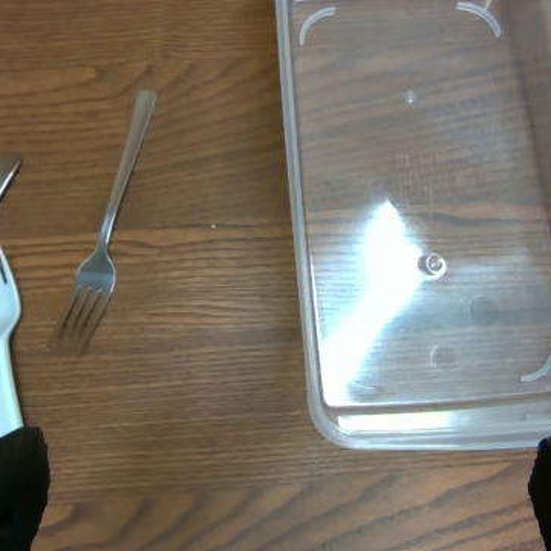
1. Which way — right or left — should the gripper move to line up with the silver handle at pixel column 6, row 161?
left
2. To get to the silver handle at pixel column 6, row 161, what vertical direction in the photo does the thin metal utensil at pixel column 98, row 273 need to move in?
up
3. When the silver handle at pixel column 6, row 161 is moved to the thin metal utensil at pixel column 98, row 273, does it go right or left in the photo?
right
4. In the direction the gripper is pointing, would moving 33 centimetres take the fingertips beyond the silver handle at pixel column 6, row 161?
yes
